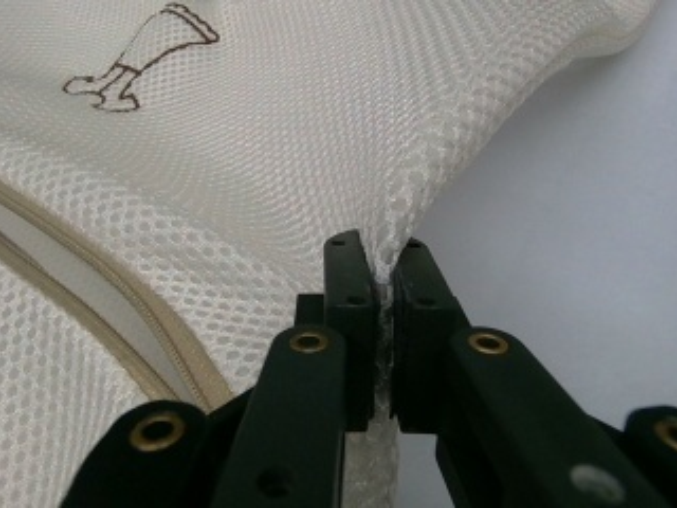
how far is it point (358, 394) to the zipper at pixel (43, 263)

11.0cm

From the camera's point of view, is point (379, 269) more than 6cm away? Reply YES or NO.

YES

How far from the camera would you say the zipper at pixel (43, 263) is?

13.5cm

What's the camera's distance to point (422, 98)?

15.7cm

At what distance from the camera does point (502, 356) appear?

6.6cm

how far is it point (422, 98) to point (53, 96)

17.2cm

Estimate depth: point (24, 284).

13.2cm

